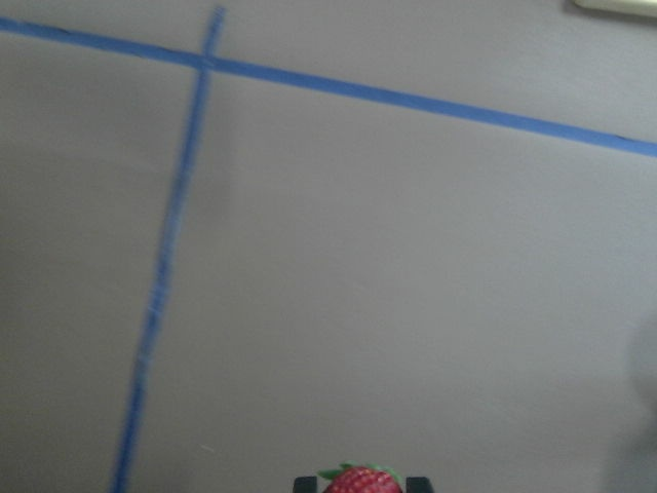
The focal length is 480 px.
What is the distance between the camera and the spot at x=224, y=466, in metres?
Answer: 0.347 m.
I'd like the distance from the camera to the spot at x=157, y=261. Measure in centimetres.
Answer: 33.8 cm.
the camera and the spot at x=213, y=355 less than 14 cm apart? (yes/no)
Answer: No.
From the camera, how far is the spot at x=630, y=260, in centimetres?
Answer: 34.5 cm.
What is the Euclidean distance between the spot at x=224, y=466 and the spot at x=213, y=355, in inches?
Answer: 3.2 in.
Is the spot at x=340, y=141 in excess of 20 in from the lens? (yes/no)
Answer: No.
